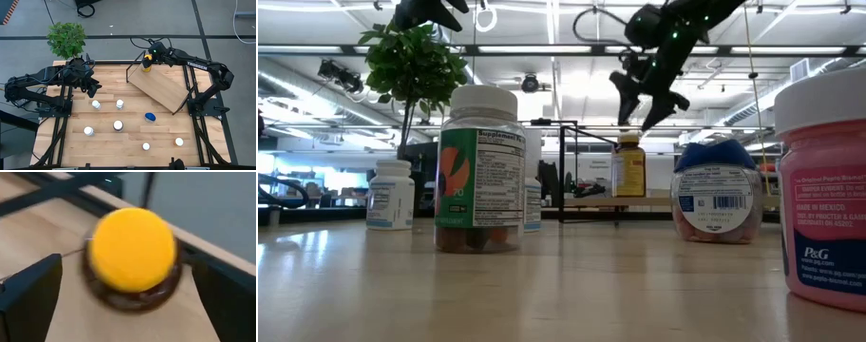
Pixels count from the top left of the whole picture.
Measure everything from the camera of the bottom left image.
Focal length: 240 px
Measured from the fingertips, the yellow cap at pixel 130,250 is 0.031 m away.
